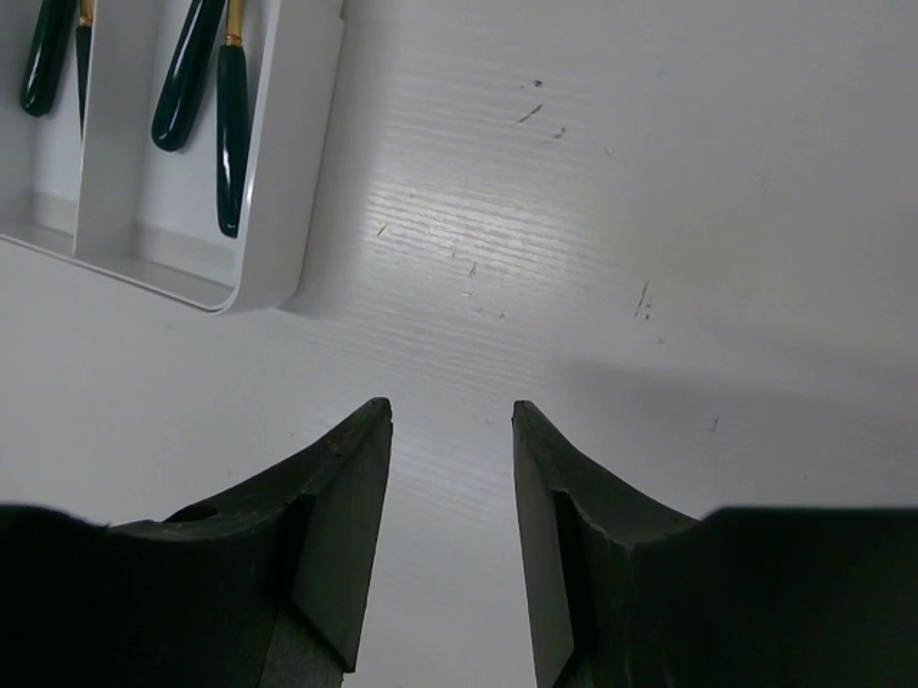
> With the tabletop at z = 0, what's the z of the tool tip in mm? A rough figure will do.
94 millimetres.
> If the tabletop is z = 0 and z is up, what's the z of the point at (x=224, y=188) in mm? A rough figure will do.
16 millimetres.
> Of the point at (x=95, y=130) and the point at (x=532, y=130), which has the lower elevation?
The point at (x=532, y=130).
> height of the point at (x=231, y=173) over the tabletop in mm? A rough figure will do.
15 millimetres.
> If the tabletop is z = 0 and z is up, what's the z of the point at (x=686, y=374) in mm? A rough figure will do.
0 millimetres.
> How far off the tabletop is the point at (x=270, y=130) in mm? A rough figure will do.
34 millimetres.
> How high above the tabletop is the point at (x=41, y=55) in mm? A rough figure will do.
17 millimetres.
